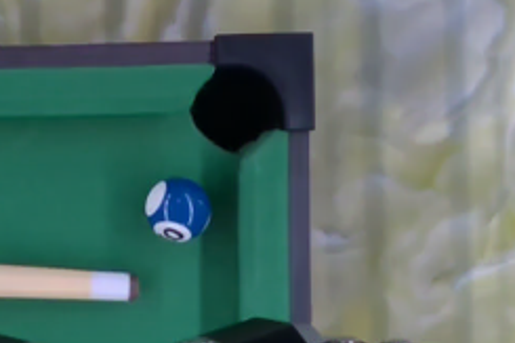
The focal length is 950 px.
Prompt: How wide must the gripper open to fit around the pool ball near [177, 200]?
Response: 2.5 cm

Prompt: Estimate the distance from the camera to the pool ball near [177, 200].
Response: 36.9 cm

